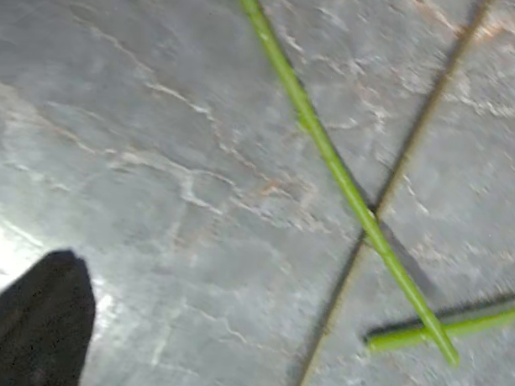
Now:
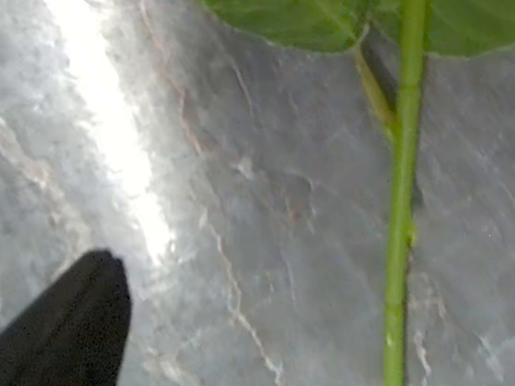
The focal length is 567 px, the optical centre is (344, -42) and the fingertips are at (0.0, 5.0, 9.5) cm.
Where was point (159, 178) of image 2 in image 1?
[46, 19]
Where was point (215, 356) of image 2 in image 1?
[158, 127]
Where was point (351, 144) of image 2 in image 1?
out of view
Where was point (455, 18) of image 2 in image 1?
out of view
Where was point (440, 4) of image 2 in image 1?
out of view
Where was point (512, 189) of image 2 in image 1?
out of view
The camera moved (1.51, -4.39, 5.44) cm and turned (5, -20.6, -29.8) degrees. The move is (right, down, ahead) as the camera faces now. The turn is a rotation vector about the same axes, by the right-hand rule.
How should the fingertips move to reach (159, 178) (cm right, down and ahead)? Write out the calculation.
Same point in image 1: (46, 19)
Lens distortion: small
Without the rotation = (46, 19) rotated by (-5, 20.6, 29.8) degrees = (261, -33)
Parallax in y = -33 - 178 = -211 px
Pixels from centre = -33 - (-42) = 9 px
Depth = (focal length · move down - pixels from centre · move ahead) / parallax = (567 · (-4.39) - 9 · 5.44) / (-211) = (-2489.13 - 48.96) / (-211) = -2538.09 / (-211) = 12.0 cm
Right of the camera ≈ -3.9 cm
Down from the camera ≈ 4.4 cm
Offset = (right, down, depth) - fingertips = (-3.9, 4.4, 12.0) - (0.0, 5.0, 9.5) = (-3.9, -0.6, 2.5) cm
Is that point where the fingertips would close? no
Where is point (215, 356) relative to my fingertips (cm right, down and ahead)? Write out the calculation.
Same point in image 1: (158, 127)
Lens distortion: small
Without the rotation = (158, 127) rotated by (-5, 20.6, 29.8) degrees = (290, 106)
Parallax in y = 106 - 356 = -250 px
Pixels from centre = 106 - (-42) = 148 px
Depth = (focal length · move down - pixels from centre · move ahead) / parallax = (567 · (-4.39) - 148 · 5.44) / (-250) = (-2489.13 - 805.12) / (-250) = -3294.25 / (-250) = 13.2 cm
Right of the camera ≈ -3.0 cm
Down from the camera ≈ 8.7 cm
Offset = (right, down, depth) - fingertips = (-3.0, 8.7, 13.2) - (0.0, 5.0, 9.5) = (-3.0, 3.7, 3.7) cm
Is that point where the fingertips would close? no
